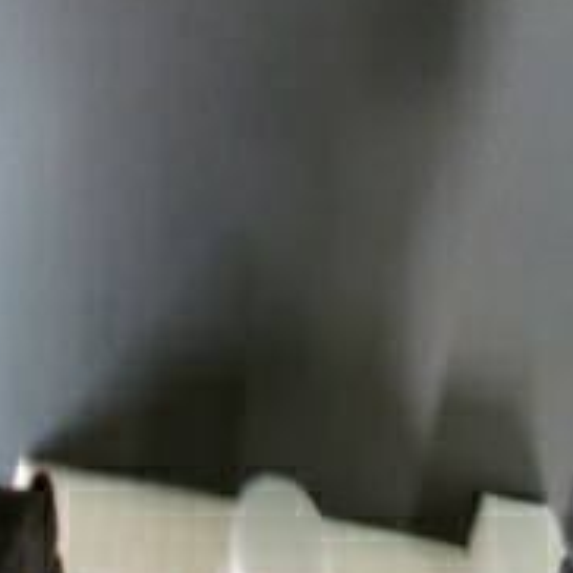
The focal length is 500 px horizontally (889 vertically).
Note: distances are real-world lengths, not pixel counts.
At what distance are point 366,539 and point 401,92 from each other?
0.232 feet

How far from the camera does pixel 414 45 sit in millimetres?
100

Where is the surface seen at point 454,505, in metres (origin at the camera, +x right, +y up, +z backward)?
(0.046, -0.034, -0.140)

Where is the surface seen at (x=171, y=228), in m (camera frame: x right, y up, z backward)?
(-0.025, 0.007, -0.108)

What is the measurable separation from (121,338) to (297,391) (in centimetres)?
4.3

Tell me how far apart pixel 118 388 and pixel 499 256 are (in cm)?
9.1

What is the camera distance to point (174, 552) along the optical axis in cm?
12.1

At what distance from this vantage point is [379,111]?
0.339 ft

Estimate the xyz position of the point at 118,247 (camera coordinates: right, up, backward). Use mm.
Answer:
(-37, 5, -108)

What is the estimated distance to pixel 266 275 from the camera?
4.46 inches

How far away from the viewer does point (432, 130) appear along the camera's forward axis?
10.6cm

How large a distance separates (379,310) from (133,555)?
0.219 ft

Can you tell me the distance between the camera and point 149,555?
0.119m

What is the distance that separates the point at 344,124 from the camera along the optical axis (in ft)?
0.340

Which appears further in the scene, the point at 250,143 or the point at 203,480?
the point at 203,480

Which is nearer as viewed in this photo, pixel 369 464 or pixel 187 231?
pixel 187 231

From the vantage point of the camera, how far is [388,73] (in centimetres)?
10.1

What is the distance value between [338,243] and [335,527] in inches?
1.94

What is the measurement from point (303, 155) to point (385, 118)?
18 millimetres

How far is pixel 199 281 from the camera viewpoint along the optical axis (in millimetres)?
113

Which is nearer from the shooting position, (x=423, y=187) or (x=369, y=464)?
(x=423, y=187)
